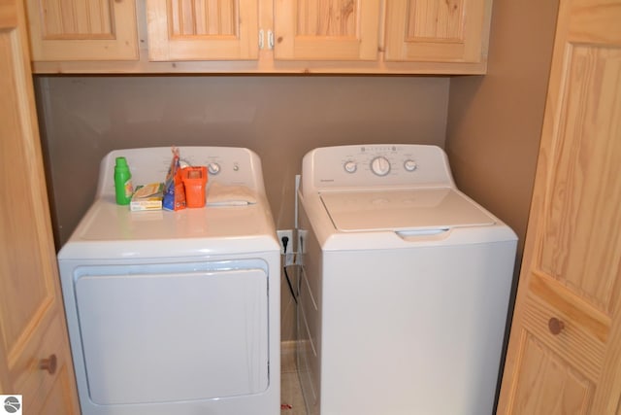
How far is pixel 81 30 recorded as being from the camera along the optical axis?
1.55 metres

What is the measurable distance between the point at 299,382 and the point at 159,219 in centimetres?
109

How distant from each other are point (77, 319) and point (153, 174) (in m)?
0.64

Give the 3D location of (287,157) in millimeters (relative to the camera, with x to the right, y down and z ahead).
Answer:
(-97, -211, 2127)

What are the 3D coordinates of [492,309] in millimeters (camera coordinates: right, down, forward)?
(582, 326, 1593)

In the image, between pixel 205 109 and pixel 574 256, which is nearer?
pixel 574 256

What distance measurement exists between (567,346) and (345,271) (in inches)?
24.5

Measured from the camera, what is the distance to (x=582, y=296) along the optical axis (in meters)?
0.97

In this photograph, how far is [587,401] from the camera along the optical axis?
953 millimetres

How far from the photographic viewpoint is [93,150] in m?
2.00

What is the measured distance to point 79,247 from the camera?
138 centimetres

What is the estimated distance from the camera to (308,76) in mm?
2057

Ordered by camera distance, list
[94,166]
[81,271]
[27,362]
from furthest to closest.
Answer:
[94,166] → [81,271] → [27,362]

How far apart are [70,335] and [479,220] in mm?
1281

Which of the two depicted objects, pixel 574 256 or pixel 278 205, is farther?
pixel 278 205

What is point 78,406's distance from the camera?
128 cm

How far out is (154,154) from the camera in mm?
1877

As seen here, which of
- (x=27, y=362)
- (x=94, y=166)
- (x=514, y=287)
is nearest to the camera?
(x=27, y=362)

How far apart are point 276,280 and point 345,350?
315mm

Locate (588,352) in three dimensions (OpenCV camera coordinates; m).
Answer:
(0.53, 0.27, 0.95)

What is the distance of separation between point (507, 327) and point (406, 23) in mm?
1107

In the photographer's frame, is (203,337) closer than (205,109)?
Yes

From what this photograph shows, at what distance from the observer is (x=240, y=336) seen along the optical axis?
4.91ft
